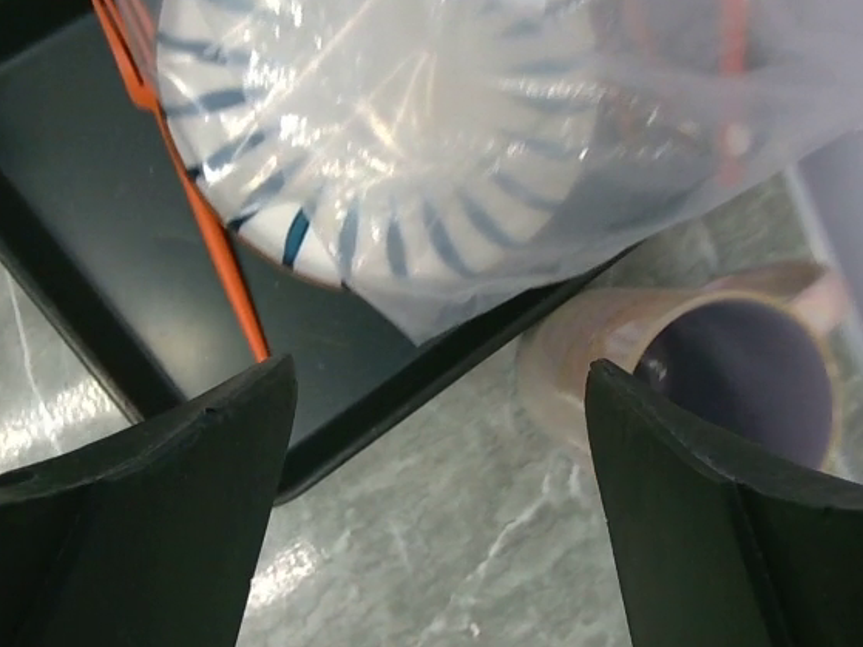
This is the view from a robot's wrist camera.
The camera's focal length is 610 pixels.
In the pointing direction, the distance still to close between the jaws and the cup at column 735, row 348 is 6.6 cm.
Laterally, the cup lies away from the gripper tips by 12.1 cm right.
